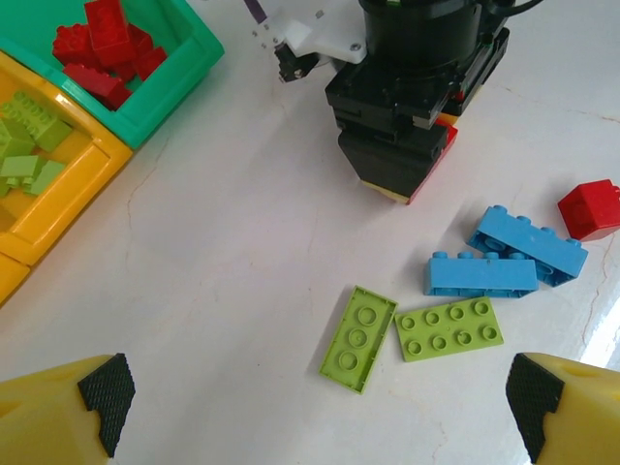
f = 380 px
estimated width of the light green lego @ [369, 312]	3.0cm
the light green lego @ [369, 312] overall length	6.3cm
the blue brick @ [505, 234] z-depth	24.1cm
